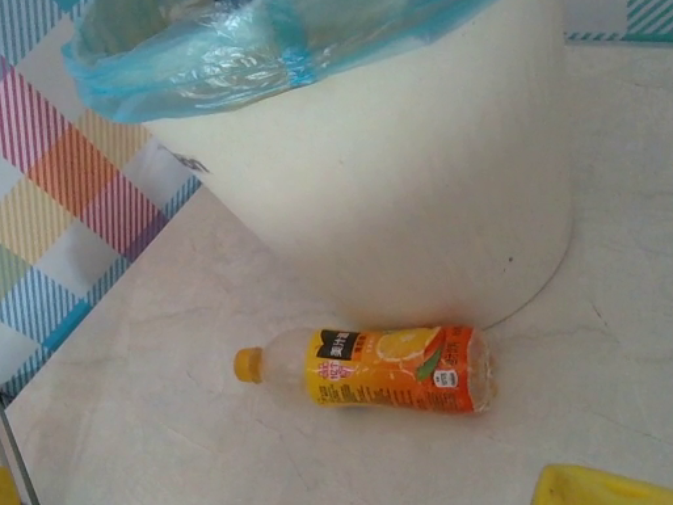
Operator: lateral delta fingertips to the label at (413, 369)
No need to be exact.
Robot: Should be 10 cm right.
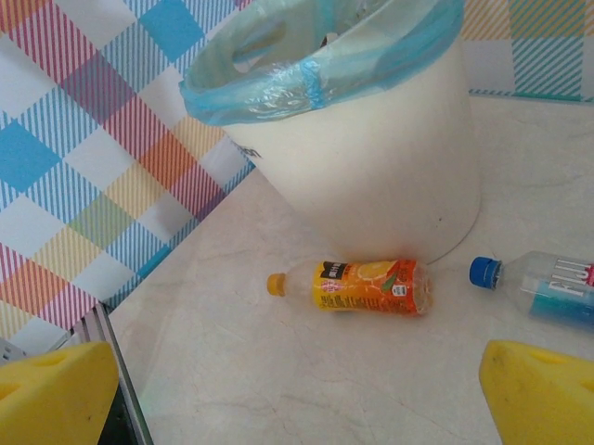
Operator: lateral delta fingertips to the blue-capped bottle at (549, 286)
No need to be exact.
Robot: Should be 22 cm right.
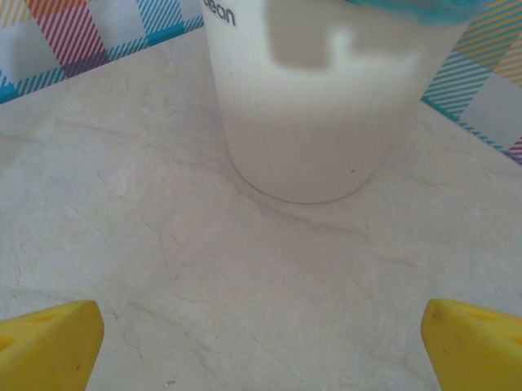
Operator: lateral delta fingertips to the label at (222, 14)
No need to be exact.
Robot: Should be 3 cm left.
